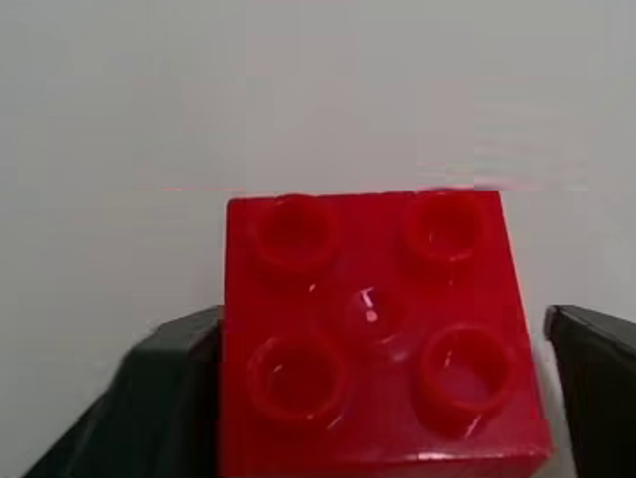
A string stretched from point <595, 443> to the red cube at pixel <378, 364> would measure 3.1 centimetres.
Measured from the camera, the red cube at pixel <378, 364> is 7.7 centimetres away.
The segment joining point <465, 402> and point <373, 477> has a length of 1.3 centimetres.
In this image, the depth of point <528, 445> is roughly 7.3 centimetres.
